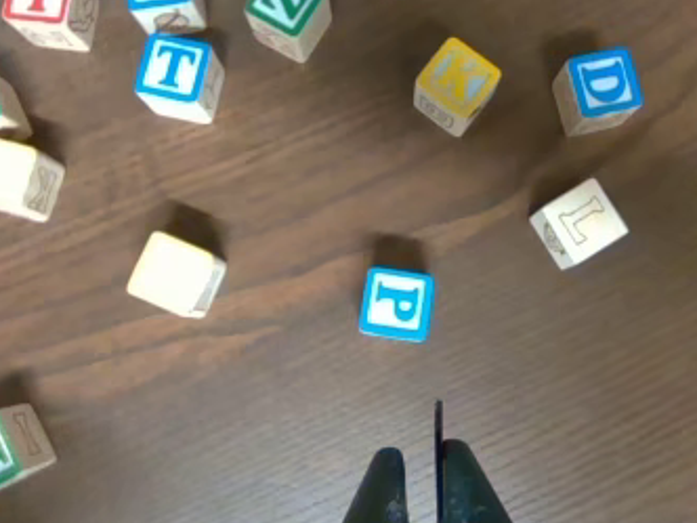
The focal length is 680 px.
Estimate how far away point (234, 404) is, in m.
0.328
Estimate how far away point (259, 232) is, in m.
0.340
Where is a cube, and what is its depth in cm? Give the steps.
Location: (458, 80)
Endpoints: (426, 65), (482, 106)
Apparent size = √((482 - 426)² + (106 - 65)²) = 69 px
Real size ≈ 3.3 cm
Depth = focal length · real size / apparent size = 680 · 3.3 / 69 = 32.5 cm
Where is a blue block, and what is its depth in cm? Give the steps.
Location: (402, 290)
Endpoints: (363, 299), (431, 310)
Apparent size = √((431 - 363)² + (310 - 299)²) = 69 px
Real size ≈ 3.1 cm
Depth = focal length · real size / apparent size = 680 · 3.1 / 69 = 30.6 cm
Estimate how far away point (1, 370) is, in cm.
32.6
